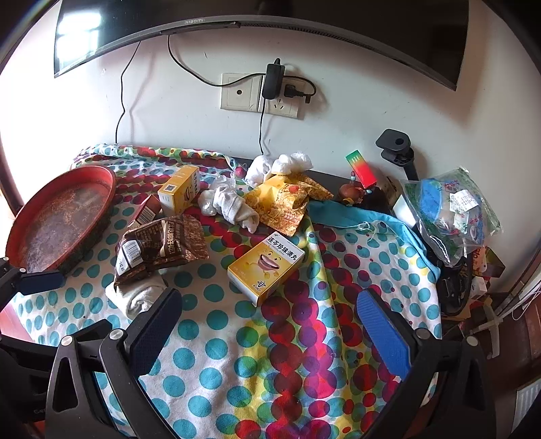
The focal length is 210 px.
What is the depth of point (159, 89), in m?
0.36
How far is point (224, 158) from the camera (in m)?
0.43
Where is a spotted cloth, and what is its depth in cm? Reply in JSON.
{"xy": [293, 366], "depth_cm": 18.6}
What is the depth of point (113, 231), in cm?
27.5
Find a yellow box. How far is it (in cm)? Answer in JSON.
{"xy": [263, 267], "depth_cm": 23.8}
